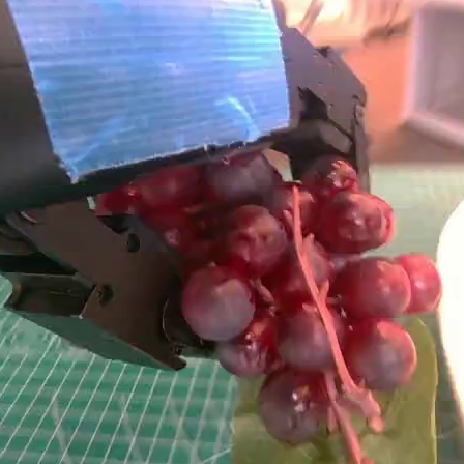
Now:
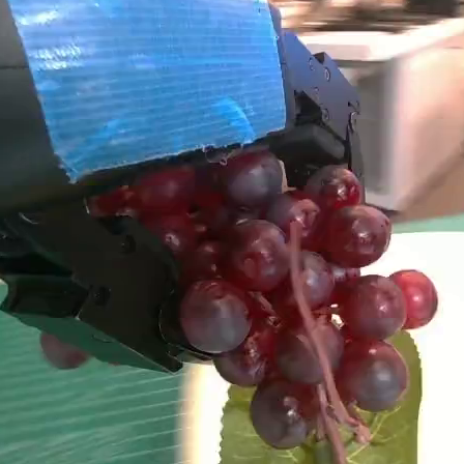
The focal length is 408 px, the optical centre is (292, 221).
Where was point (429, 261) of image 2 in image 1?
out of view
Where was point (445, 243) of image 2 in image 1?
out of view
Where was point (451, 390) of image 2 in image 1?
out of view
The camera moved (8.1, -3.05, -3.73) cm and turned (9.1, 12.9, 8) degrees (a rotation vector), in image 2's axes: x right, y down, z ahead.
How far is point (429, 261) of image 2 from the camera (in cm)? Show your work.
Same point in image 1: out of view, so can't triangulate
Depth by eye ≈ 31.2 cm
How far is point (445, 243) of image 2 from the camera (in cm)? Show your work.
Same point in image 1: out of view, so can't triangulate
Depth by eye ≈ 31.2 cm
